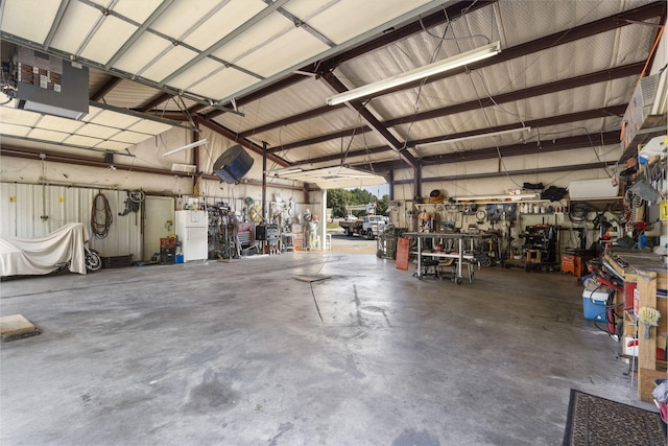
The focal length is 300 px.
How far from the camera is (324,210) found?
14188 millimetres

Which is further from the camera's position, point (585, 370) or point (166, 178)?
point (166, 178)

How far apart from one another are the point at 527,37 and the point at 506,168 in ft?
16.6

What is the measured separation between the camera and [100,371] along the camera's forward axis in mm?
2688

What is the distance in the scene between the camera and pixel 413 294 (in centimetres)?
559

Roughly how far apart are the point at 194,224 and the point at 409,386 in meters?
9.16

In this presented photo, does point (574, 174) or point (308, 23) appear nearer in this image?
point (308, 23)

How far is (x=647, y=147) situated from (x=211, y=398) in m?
4.53

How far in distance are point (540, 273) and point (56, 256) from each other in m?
12.3

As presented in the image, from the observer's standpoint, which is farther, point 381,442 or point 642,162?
point 642,162

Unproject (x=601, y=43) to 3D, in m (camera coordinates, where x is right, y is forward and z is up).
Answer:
(4.41, 4.93, 2.96)

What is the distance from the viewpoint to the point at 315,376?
2600 mm

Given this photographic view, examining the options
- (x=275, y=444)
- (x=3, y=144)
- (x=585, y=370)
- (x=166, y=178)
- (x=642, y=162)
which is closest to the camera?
(x=275, y=444)

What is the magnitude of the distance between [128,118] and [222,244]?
6.01m

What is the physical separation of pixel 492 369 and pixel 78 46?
5350 mm

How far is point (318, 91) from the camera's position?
789 centimetres

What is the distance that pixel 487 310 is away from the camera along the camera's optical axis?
4.59 m

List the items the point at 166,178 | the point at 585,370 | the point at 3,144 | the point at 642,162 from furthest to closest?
the point at 166,178 → the point at 3,144 → the point at 642,162 → the point at 585,370

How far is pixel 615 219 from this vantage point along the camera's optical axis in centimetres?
768

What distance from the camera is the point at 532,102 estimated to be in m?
6.92

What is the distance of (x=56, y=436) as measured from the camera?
186 centimetres

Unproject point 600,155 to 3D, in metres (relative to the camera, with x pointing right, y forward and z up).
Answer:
(7.04, 7.89, 1.79)

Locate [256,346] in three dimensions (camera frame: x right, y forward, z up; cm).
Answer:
(-84, 323, -133)
